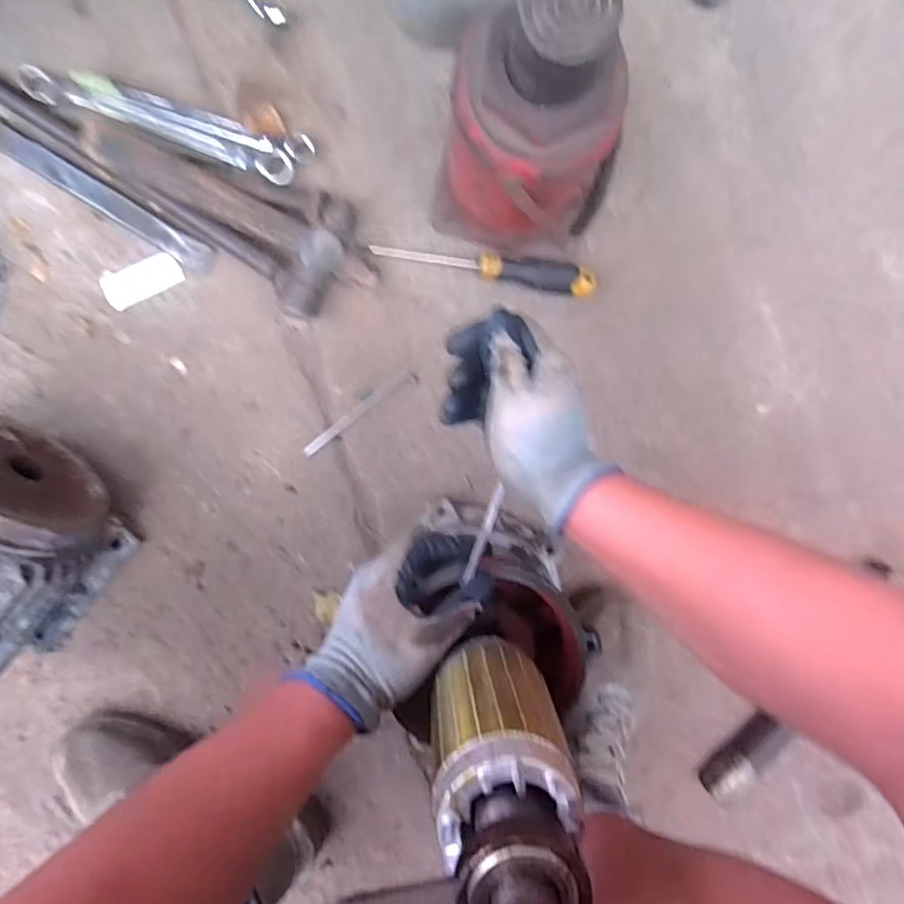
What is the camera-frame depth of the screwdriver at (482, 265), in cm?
58.7
